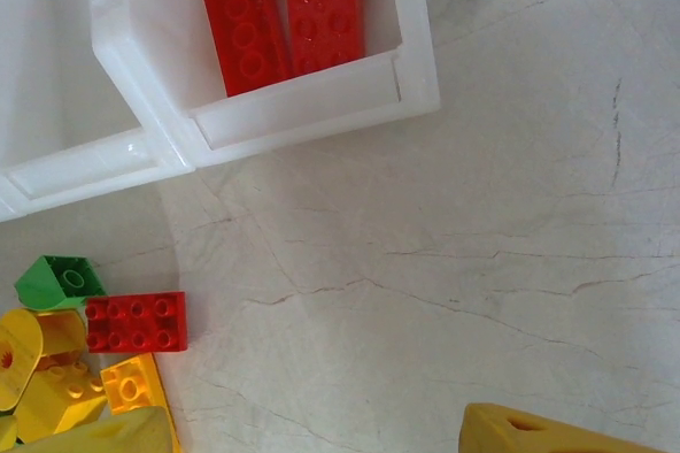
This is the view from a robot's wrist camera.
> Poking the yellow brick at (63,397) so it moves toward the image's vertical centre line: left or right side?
left
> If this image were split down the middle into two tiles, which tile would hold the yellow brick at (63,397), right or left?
left
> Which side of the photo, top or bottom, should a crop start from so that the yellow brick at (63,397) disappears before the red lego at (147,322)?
bottom
